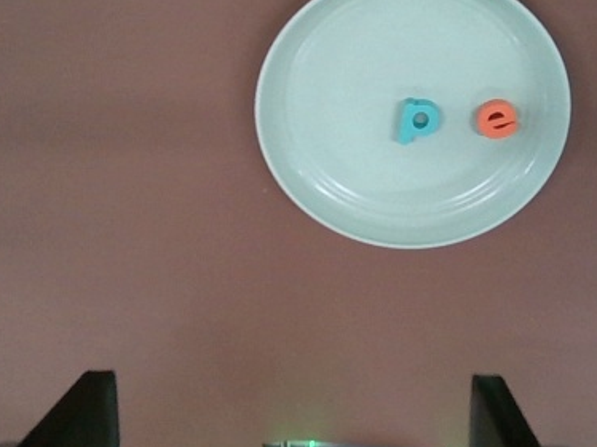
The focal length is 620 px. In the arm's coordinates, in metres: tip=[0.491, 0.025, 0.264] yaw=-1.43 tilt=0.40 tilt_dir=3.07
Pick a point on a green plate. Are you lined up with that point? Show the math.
Green plate: at (391, 35)
Where the gripper would land: (355, 56)
Offset right in the picture: about 0.022 m
Offset up in the picture: about 0.014 m
Picture right, in the arm's axes = (cos(yaw), sin(yaw)) = (cos(-1.43), sin(-1.43)) = (0.140, -0.990)
Picture up, in the arm's axes = (-sin(yaw), cos(yaw)) = (0.990, 0.140)
Move = offset right * picture right + offset up * picture up = 0.022 * (0.140, -0.990) + 0.014 * (0.990, 0.140) = (0.017, -0.020) m
Goal = tip + move = (0.491, 0.025) + (0.017, -0.020) = (0.508, 0.005) m
Length of the move = sqrt(0.017^2 + (-0.020)^2) = 0.026 m
Lined up (within 0.02 m)? 0.026 >= 0.02, so no
